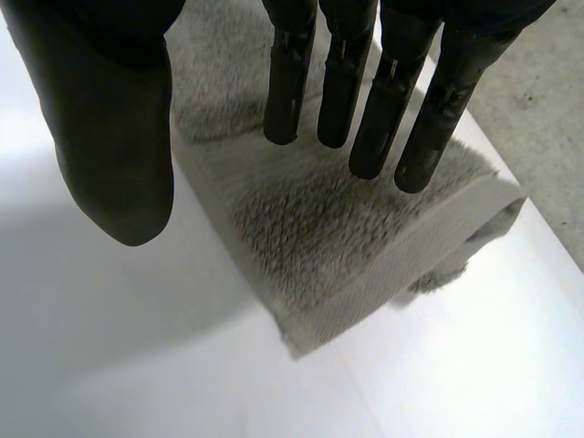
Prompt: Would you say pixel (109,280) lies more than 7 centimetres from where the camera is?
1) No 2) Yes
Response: 2

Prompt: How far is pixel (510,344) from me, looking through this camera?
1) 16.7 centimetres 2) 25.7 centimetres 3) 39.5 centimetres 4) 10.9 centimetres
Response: 2

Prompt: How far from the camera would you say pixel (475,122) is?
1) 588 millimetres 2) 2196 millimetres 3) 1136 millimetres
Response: 1

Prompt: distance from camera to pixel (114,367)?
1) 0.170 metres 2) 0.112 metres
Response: 2

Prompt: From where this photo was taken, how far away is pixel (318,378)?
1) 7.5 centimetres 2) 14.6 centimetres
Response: 2

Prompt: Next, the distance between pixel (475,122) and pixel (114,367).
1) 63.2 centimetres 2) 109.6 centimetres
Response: 1

